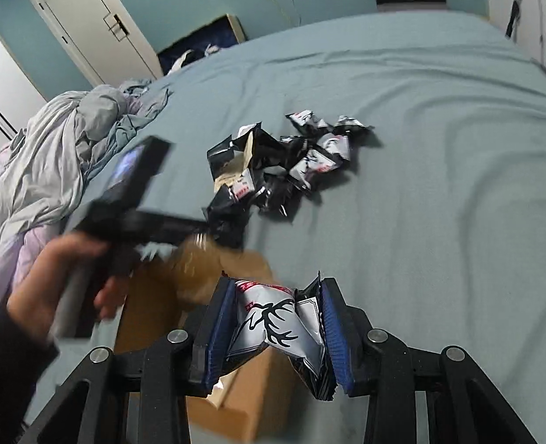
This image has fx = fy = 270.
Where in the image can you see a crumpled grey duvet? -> <57, 151>
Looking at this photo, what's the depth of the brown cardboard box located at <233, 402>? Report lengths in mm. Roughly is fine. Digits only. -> 231
